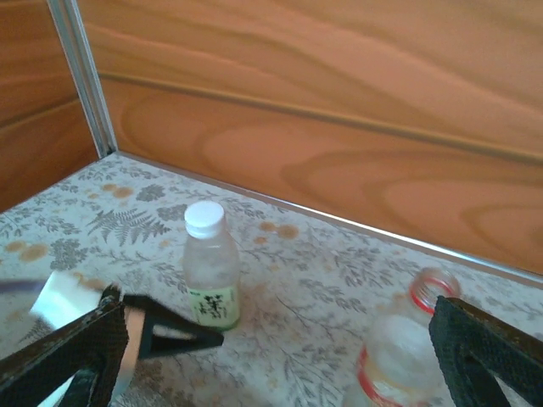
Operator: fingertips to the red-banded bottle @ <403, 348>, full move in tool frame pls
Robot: 3.6 inches to the right, 4.8 inches down and 3.6 inches forward
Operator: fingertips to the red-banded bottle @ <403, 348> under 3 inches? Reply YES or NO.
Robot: NO
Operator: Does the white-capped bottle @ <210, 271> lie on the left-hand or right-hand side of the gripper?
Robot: left
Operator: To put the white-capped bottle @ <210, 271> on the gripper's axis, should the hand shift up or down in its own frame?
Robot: down
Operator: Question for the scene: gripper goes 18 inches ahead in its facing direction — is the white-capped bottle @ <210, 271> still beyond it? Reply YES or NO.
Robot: NO
